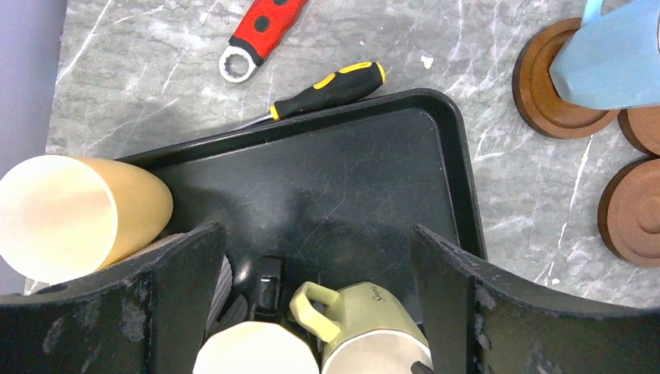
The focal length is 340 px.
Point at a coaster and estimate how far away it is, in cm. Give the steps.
Position in the image: (629, 206)
Edge pixels: (628, 165), (628, 260)
Span in pixels = 260 − 165 = 95 px
Real span ≈ 9.5 cm
Distance = focal length × real span ÷ span in pixels = 340 × 9.5 ÷ 95 = 34.0 cm
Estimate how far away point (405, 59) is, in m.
0.312
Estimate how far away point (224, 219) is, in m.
0.319
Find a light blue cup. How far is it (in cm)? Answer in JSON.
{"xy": [605, 64], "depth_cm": 24.2}
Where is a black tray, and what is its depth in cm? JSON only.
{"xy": [319, 183], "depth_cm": 31.9}
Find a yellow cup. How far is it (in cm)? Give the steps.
Position in the image: (365, 327)
Edge pixels: (304, 328), (417, 328)
Span in pixels = 417 − 304 = 113 px
Real span ≈ 8.0 cm
Distance = focal length × real span ÷ span in pixels = 340 × 8.0 ÷ 113 = 24.1 cm
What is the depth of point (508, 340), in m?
0.067
